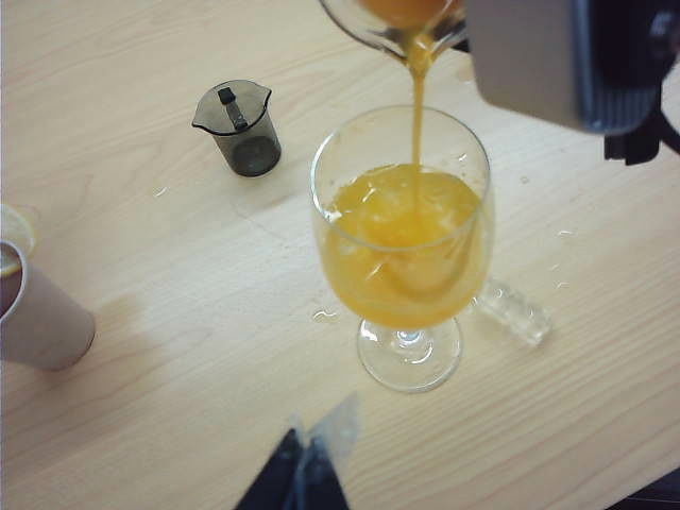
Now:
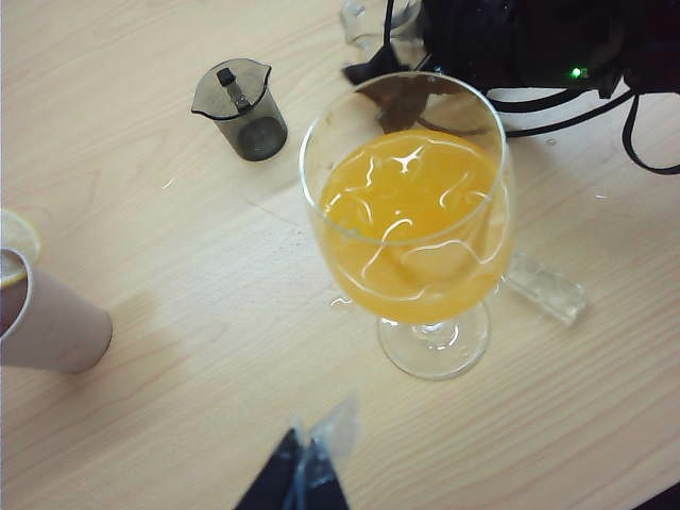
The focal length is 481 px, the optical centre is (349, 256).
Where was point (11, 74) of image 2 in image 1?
[9, 75]
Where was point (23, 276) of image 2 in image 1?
[17, 269]
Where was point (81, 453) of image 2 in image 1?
[55, 450]
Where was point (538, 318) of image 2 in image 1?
[506, 339]
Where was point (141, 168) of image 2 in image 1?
[135, 175]
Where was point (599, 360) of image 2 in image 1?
[560, 381]
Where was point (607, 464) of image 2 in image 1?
[563, 478]
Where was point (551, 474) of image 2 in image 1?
[513, 485]
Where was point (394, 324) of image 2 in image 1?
[373, 339]
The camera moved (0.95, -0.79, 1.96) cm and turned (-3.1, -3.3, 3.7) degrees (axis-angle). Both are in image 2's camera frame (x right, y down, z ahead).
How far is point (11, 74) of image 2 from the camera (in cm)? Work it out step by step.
In image 1: (9, 75)
Lens distortion: small
With the camera's turn undone = (9, 75) rotated by (3.1, 3.3, -3.7) degrees = (31, 74)
Parallax in x = 31 - 11 = 20 px
Pixels from centre = 31 - 349 = -318 px
Depth = (focal length · move right - pixels from centre · move ahead) / parallax = (481 · 0.95 - (-318) · 1.96) / 20 = (456.95 - (-623.28)) / 20 = 1080.23 / 20 = 54.0 cm
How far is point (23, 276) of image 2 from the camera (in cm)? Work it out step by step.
In image 1: (17, 269)
Lens distortion: small
With the camera's turn undone = (17, 269) rotated by (3.1, 3.3, -3.7) degrees = (57, 263)
Parallax in x = 57 - 23 = 34 px
Pixels from centre = 57 - 349 = -292 px
Depth = (focal length · move right - pixels from centre · move ahead) / parallax = (481 · 0.95 - (-292) · 1.96) / 34 = (456.95 - (-572.32)) / 34 = 1029.27 / 34 = 30.3 cm
